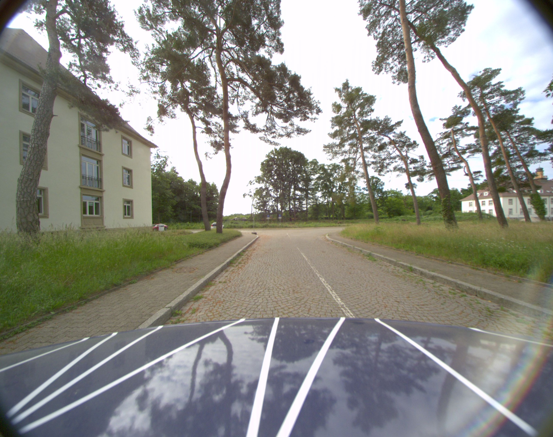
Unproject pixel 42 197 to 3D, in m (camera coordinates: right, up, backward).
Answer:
(-17.00, 1.69, -14.04)

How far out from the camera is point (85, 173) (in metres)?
17.2

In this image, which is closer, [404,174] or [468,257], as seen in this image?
[468,257]

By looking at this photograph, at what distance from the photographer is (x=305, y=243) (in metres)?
14.2

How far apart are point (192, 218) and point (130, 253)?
237 ft

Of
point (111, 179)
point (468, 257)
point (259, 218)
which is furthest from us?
point (259, 218)

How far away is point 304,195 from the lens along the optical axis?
7217 centimetres

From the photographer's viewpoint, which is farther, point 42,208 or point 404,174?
point 404,174

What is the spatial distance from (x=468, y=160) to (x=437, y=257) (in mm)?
42094

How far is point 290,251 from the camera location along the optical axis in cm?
1065

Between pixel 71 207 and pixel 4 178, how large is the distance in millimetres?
4143

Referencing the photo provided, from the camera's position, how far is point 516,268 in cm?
478

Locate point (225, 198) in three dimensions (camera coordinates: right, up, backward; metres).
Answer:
(-4.36, 1.83, -16.26)

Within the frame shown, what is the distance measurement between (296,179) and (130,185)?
173 feet

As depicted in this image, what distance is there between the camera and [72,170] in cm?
1603

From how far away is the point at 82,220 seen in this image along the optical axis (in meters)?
16.7

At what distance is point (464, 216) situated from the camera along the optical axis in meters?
51.5

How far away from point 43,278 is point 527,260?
36.8ft

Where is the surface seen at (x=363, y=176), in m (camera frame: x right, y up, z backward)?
(13.93, 7.18, -31.66)

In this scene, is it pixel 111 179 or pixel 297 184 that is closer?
pixel 111 179

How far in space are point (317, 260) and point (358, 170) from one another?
24057 mm

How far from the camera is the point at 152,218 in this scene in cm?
2599

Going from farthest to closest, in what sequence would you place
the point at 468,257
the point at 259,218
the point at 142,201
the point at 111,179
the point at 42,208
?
the point at 259,218 → the point at 142,201 → the point at 111,179 → the point at 42,208 → the point at 468,257
